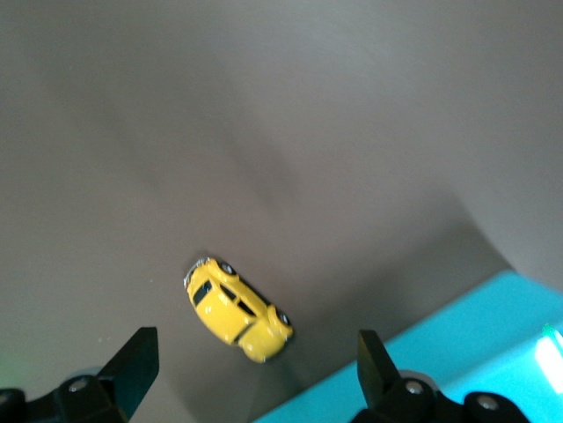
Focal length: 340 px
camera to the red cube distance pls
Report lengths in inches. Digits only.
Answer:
Not in view.
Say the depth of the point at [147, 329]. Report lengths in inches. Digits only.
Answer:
5.6
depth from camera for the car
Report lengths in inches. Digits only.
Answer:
11.4
